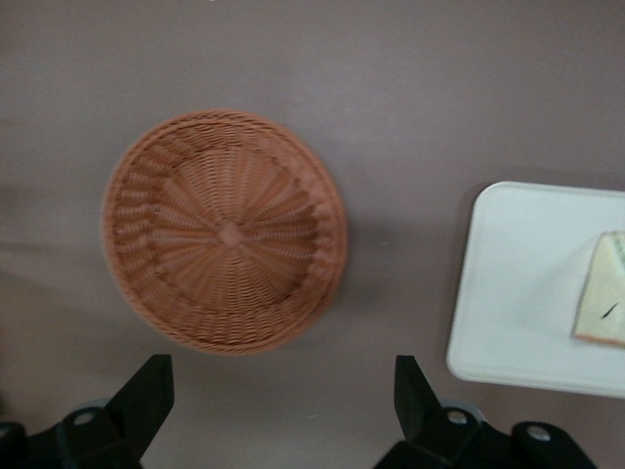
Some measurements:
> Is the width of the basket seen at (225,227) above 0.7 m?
Nope.
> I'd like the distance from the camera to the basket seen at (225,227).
0.483 m.
